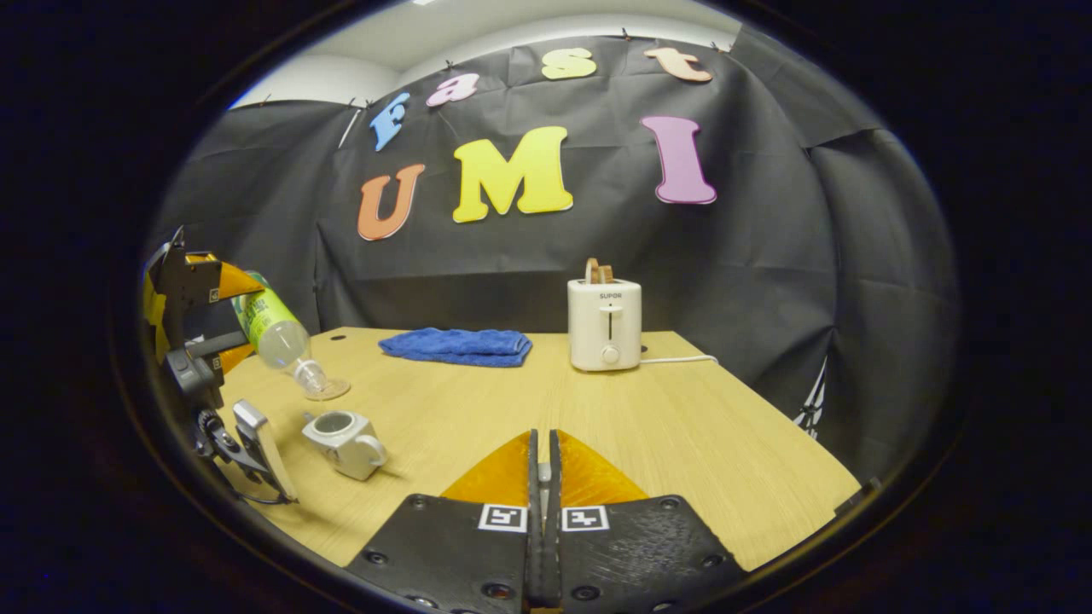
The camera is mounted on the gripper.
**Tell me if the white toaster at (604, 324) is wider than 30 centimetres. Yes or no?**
No.

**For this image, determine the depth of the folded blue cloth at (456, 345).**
55.5 centimetres.

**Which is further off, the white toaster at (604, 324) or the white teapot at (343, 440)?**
The white toaster.

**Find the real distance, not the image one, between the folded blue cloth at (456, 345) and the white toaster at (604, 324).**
31.6 centimetres.

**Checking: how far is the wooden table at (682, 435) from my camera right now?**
24.0 centimetres.

